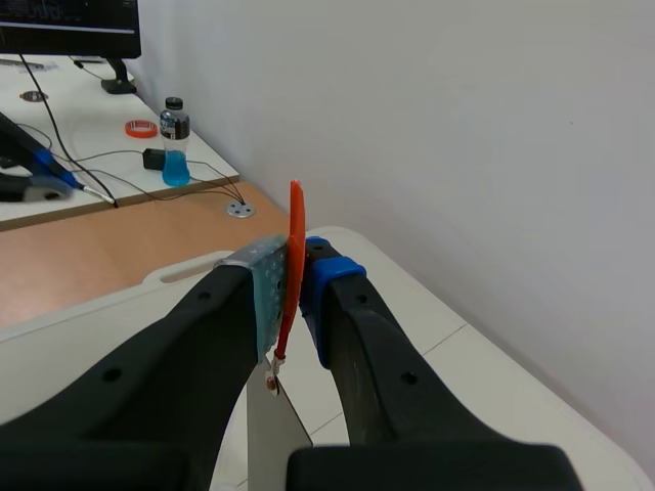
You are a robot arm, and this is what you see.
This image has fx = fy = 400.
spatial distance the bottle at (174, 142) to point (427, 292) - 740 mm.
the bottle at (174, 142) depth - 998 mm.
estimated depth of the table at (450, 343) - 540 mm.
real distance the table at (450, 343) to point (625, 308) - 251 mm.
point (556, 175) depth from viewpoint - 564 mm.
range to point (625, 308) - 548 mm.
